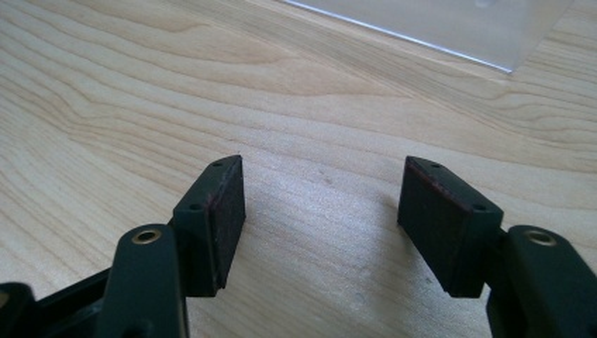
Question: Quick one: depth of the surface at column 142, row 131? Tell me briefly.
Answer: 0.128 m or so.

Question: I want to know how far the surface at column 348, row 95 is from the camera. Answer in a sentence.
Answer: That's 0.136 m.

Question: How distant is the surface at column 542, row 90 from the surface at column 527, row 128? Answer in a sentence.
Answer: My estimate is 0.026 m.

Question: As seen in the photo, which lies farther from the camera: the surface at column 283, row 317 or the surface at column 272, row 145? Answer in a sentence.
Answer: The surface at column 272, row 145 is deeper.

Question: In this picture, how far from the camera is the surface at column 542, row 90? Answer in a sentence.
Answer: I'd say 0.138 m.

